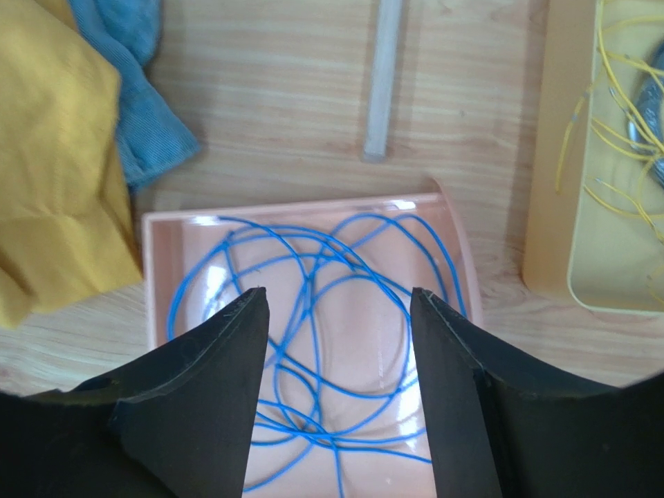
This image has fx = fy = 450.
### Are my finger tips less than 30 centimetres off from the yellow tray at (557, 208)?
yes

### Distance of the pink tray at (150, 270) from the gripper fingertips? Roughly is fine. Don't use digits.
fourteen centimetres

